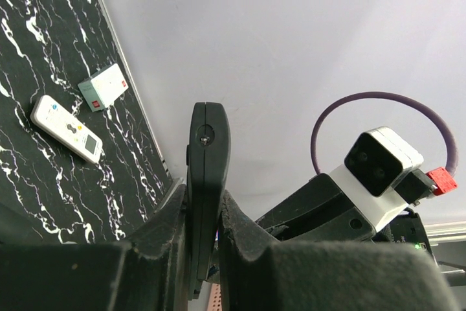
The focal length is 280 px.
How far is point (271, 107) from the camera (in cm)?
71.7
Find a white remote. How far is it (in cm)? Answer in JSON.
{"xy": [53, 118], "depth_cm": 40.4}
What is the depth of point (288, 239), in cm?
20.7
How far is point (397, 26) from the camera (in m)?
0.586
